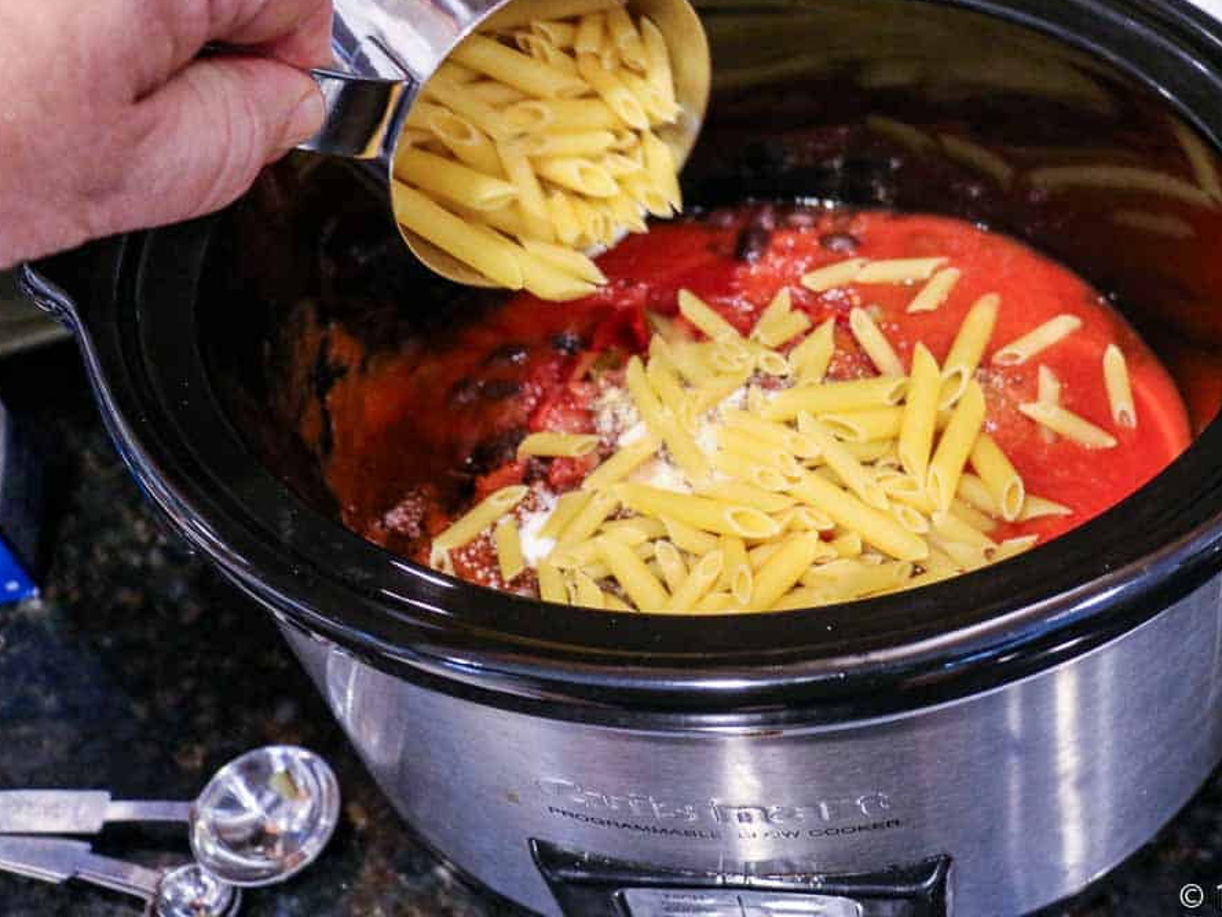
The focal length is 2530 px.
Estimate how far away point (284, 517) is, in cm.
61.1
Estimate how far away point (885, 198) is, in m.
0.845
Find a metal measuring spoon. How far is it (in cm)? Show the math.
Location: (264, 815)
Edge pixels: (198, 863), (330, 767)
Span in the image = √((330 - 198)² + (863 - 767)²) = 163 px
True span ≈ 4.7 cm
Distance from the camera = focal length · true span / span in the image = 2530 · 4.7 / 163 = 73.0 cm
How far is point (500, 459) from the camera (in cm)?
78.5
